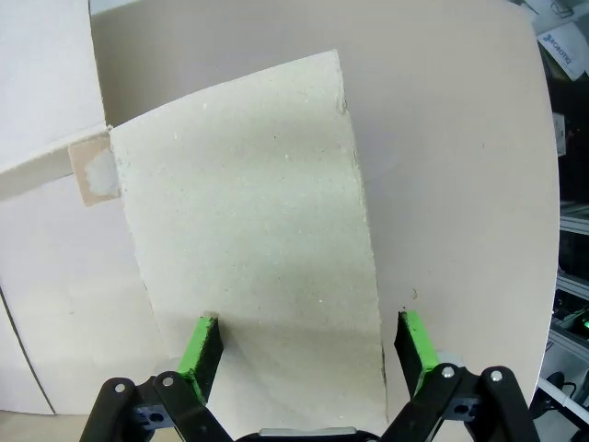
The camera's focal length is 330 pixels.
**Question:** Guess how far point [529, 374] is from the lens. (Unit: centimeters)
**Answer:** 34.4 centimeters.

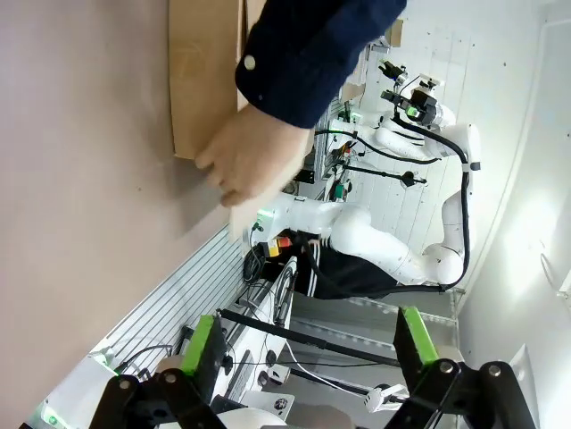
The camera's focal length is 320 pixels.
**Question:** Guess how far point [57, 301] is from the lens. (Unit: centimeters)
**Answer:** 27.3 centimeters.

